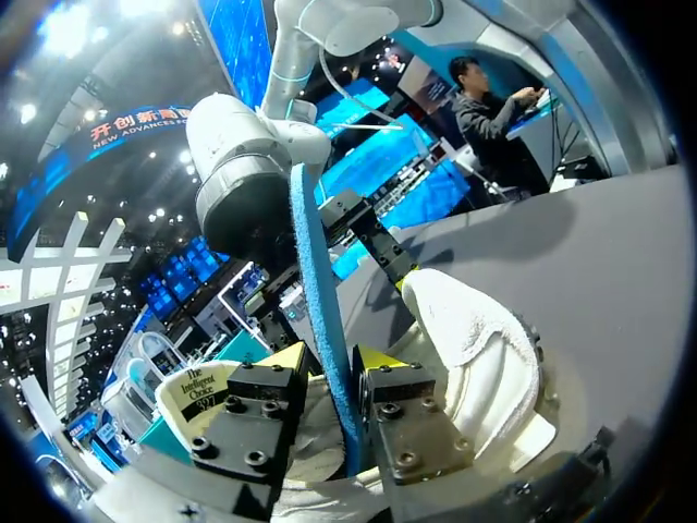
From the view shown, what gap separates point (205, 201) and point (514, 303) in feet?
0.860

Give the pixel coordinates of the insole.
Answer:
[315,250]

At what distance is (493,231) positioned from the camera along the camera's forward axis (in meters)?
0.297

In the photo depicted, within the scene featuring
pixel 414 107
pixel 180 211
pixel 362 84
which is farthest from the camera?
pixel 180 211

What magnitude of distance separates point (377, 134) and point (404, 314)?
2.526m

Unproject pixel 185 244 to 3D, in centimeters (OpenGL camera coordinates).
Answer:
(-448.3, 46.7, -559.6)

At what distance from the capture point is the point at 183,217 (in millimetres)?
5453

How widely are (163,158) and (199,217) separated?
5300 millimetres

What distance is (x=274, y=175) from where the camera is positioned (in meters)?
0.124

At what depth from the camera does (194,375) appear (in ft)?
0.327

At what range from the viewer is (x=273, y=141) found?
0.635 ft

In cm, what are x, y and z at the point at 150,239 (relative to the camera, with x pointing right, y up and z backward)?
(-532.8, 60.6, -484.5)

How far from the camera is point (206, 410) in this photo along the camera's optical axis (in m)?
0.097

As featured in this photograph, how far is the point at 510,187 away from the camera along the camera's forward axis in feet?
3.574

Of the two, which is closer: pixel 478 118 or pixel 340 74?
pixel 478 118

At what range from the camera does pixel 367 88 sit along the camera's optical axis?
7.218ft

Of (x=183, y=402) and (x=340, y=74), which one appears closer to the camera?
(x=183, y=402)

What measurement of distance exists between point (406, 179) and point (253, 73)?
3571 mm
